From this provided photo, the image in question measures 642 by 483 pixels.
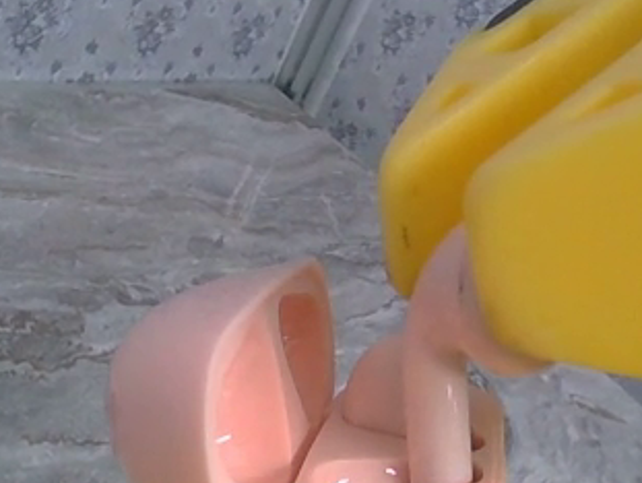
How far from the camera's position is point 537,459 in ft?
1.694

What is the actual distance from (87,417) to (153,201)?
208mm

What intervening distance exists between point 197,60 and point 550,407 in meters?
0.451

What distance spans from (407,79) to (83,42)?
321mm

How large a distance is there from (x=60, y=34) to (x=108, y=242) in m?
0.221

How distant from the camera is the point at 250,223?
0.597 meters

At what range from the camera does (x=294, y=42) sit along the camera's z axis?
2.816ft

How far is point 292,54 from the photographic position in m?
0.866

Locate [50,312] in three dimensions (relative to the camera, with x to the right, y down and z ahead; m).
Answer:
(-0.144, 0.038, 0.437)

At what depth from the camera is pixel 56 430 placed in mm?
377

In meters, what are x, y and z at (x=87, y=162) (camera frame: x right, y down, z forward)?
(-0.161, -0.055, 0.567)

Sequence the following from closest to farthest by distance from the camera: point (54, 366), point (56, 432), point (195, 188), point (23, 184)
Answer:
1. point (56, 432)
2. point (54, 366)
3. point (23, 184)
4. point (195, 188)

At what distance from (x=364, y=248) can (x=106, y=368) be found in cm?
26.8

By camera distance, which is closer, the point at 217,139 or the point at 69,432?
the point at 69,432

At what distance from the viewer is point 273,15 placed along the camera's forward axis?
31.78 inches

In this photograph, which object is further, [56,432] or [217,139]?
[217,139]

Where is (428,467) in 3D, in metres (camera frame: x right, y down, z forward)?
(0.010, 0.021, 0.076)

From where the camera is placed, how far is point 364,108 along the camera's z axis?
860mm

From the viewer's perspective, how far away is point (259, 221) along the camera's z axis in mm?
603

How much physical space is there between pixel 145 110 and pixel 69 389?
322 mm

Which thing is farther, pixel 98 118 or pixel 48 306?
pixel 98 118

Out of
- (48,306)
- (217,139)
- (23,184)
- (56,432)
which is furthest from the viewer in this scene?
(217,139)

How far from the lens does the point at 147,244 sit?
522 mm
